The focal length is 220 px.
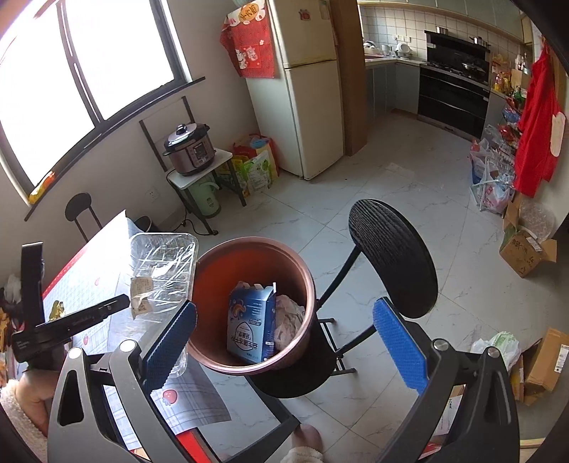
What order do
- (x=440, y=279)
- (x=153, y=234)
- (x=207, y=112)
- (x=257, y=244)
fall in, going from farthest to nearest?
(x=207, y=112) → (x=440, y=279) → (x=257, y=244) → (x=153, y=234)

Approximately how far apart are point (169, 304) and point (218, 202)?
140.9 cm

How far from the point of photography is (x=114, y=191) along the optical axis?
3.692 feet

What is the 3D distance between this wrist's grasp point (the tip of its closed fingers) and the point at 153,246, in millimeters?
225

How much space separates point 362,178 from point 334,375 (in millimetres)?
1338

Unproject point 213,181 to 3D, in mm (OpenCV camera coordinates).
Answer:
(-501, -395, 1487)

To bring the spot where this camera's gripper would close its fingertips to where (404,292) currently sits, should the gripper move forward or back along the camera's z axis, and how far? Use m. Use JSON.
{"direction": "forward", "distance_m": 0.170}

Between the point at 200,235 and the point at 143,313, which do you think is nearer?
the point at 143,313

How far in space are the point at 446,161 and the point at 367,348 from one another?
179.7cm

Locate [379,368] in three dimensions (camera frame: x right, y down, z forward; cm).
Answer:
(42.1, 57.4, 75.9)

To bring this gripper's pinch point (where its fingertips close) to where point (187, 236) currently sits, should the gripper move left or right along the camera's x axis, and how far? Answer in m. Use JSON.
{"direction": "left", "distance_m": 0.129}

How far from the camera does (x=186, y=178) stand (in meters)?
1.179

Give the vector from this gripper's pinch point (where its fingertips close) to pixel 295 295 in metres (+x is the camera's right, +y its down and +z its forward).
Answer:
(0.023, 0.083, 0.305)

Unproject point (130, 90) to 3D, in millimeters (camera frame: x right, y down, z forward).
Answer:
(-1047, -999, 968)

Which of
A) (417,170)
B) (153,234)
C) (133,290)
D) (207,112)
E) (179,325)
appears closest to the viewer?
(179,325)

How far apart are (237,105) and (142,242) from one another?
5.199 ft

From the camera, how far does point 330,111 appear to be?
53.07 inches

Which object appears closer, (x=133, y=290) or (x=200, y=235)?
(x=133, y=290)

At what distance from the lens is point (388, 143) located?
1810 mm

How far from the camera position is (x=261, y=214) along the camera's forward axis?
148.5 cm

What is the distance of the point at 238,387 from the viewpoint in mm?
792

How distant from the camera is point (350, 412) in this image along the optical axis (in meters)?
0.663

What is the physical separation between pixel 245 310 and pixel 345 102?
1.619 meters

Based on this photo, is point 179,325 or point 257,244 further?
point 257,244

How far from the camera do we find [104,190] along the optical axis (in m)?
1.062

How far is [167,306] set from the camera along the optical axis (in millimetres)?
243

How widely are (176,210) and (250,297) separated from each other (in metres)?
1.428
